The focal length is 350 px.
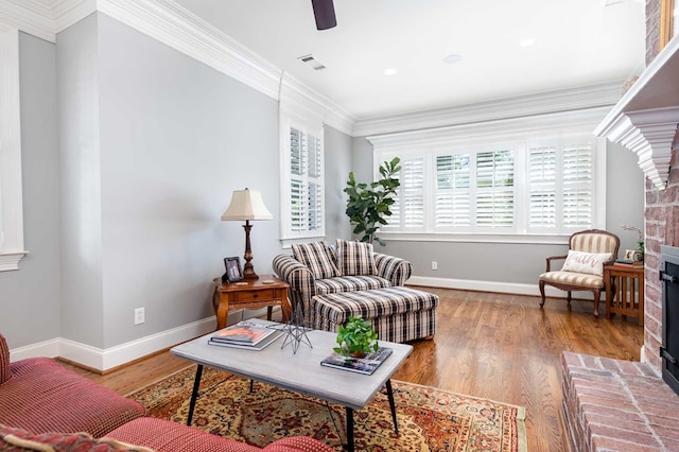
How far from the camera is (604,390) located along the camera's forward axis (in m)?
1.53

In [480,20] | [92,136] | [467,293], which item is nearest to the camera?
[92,136]

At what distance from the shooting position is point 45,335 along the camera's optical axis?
8.71 feet

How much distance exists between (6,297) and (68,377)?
153 centimetres

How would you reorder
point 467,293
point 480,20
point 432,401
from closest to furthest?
1. point 432,401
2. point 480,20
3. point 467,293

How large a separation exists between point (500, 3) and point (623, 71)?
7.53 ft

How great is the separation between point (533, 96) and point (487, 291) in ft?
9.01

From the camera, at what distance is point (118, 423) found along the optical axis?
1.22 m

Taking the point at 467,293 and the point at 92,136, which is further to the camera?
the point at 467,293

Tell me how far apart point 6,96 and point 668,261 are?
4049mm

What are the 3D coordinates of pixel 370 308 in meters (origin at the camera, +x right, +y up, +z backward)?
(0.25, -0.66, -2.80)

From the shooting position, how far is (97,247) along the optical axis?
2.47 metres

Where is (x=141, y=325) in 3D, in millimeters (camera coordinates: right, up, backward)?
(-1531, -768, -2703)

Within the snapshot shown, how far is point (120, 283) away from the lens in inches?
101

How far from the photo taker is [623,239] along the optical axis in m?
4.31

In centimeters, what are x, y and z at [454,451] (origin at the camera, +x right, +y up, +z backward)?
(53, -105, -162)

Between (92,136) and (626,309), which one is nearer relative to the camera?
(92,136)

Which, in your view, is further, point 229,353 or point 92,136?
point 92,136

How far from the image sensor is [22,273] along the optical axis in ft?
8.27

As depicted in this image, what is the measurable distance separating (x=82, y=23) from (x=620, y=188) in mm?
5709

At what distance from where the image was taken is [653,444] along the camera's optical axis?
1.18 m

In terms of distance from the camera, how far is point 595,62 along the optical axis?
370 centimetres

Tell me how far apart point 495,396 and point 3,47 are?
3997 mm
